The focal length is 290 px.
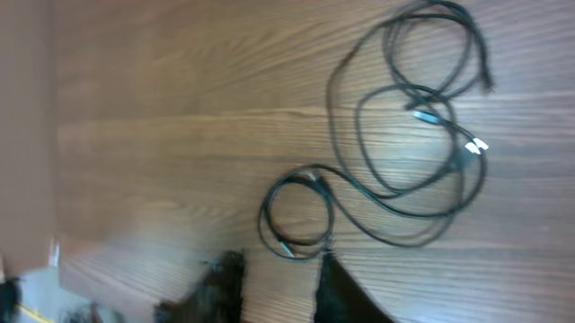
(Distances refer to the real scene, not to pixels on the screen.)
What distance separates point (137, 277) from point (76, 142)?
370 millimetres

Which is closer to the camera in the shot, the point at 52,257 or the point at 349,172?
the point at 349,172

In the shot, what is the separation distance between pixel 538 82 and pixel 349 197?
23.9cm

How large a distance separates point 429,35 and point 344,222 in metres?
0.258

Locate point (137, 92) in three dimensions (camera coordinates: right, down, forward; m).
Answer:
(-0.306, -0.139, 0.600)

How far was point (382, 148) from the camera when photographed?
37.4cm

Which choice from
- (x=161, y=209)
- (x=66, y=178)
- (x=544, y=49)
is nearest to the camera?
(x=544, y=49)

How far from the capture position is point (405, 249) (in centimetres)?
36.3

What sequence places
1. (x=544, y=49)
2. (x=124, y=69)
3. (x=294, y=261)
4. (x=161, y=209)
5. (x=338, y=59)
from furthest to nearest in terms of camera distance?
(x=124, y=69), (x=161, y=209), (x=294, y=261), (x=338, y=59), (x=544, y=49)

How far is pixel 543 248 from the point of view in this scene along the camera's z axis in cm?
30.0

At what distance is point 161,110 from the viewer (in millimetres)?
567

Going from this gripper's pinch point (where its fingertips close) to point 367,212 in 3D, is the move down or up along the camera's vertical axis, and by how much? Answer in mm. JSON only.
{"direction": "down", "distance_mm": 34}

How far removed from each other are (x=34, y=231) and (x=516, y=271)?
975 mm

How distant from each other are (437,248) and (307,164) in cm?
19.5

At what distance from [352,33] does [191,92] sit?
29.8 centimetres

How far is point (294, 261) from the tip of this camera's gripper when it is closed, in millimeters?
363

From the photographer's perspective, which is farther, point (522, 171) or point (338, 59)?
point (338, 59)

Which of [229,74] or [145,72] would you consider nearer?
[229,74]

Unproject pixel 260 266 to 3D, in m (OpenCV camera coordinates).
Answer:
(-0.040, 0.170, 0.466)

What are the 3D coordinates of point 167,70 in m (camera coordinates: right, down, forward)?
(-0.225, -0.172, 0.557)

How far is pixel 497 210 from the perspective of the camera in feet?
1.042

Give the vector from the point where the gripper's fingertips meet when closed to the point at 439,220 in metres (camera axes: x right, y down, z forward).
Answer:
(0.184, 0.037, 0.250)

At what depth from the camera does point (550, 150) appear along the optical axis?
0.969 ft

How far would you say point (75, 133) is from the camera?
2.350ft

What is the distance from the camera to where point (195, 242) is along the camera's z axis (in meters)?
0.532

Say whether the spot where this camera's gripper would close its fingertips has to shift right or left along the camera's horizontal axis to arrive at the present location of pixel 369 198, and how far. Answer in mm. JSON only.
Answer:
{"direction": "right", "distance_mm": 111}

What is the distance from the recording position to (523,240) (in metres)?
0.307
